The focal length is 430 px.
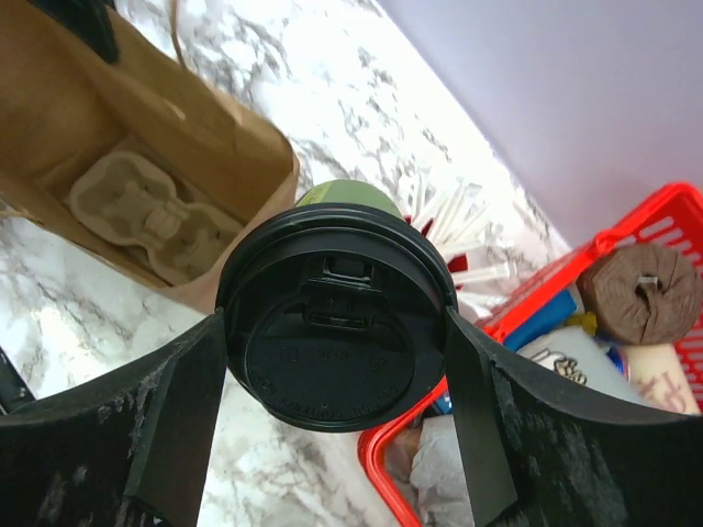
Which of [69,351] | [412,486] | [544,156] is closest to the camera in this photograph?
[412,486]

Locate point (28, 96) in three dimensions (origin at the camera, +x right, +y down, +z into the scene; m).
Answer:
(-0.298, -0.155, 0.388)

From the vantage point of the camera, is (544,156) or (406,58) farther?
(406,58)

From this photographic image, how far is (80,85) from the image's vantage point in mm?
424

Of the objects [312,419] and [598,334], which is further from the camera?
[598,334]

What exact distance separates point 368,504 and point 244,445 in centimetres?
17.0

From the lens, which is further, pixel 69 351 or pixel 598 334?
pixel 69 351

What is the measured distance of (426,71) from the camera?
708mm

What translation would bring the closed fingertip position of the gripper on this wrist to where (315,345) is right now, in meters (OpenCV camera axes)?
(-0.006, 0.006, -0.009)

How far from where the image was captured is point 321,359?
142 millimetres

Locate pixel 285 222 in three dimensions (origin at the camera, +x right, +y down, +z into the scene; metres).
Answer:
(-0.022, -0.014, 0.135)

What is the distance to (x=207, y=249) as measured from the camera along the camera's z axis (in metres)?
0.524

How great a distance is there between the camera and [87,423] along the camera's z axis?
6.7 centimetres

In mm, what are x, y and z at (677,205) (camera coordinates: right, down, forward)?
(346, -64, 457)

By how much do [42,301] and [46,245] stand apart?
0.226 ft

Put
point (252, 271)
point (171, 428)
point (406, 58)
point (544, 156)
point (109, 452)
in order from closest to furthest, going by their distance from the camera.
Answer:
point (109, 452), point (171, 428), point (252, 271), point (544, 156), point (406, 58)

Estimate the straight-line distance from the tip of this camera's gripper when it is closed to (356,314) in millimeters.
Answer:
15

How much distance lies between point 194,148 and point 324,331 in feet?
0.976

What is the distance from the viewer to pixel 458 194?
42.8 cm

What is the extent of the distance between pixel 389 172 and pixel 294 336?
1.768ft

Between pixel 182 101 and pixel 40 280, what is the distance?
0.352 meters

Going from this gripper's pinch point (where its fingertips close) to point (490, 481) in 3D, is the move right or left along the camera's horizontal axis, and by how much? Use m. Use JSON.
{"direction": "right", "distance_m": 0.037}

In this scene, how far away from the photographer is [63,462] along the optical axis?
0.201 feet

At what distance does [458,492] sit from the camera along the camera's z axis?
0.358m

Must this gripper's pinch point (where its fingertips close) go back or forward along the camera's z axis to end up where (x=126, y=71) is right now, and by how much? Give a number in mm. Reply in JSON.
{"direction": "forward", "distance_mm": 161}

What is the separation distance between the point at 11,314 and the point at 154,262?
0.172m

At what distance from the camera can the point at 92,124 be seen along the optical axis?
479 millimetres
